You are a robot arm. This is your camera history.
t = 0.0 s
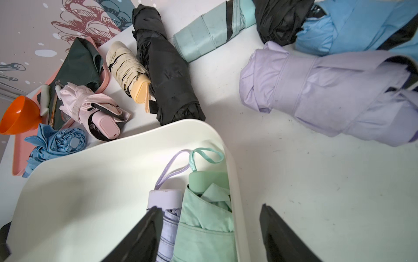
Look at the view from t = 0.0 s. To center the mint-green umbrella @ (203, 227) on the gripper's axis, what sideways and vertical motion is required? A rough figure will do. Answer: Left by 1 centimetre and down by 6 centimetres.
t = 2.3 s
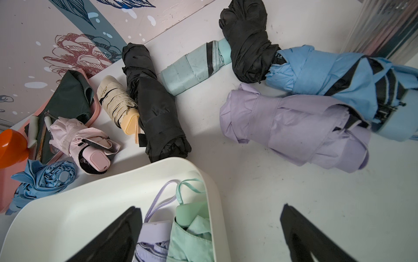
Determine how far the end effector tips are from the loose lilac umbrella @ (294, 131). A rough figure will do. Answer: 14 centimetres.
